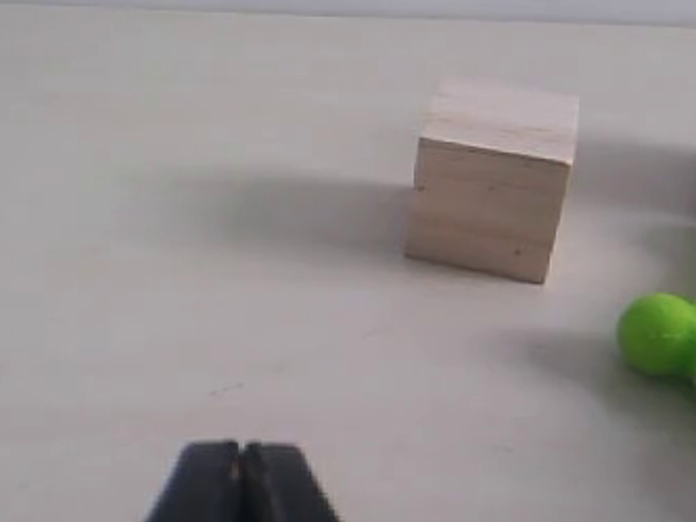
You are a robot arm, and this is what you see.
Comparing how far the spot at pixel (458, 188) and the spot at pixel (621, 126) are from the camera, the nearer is the spot at pixel (458, 188).
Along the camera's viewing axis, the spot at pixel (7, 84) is 57 cm out.
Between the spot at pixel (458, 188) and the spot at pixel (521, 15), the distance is 29 cm.
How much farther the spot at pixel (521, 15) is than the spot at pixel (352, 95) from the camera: 10 cm.
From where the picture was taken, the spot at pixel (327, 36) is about 65 cm away.
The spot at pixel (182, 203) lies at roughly 48 cm from the camera.
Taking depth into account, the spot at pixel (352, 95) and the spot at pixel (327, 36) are 8 cm apart.
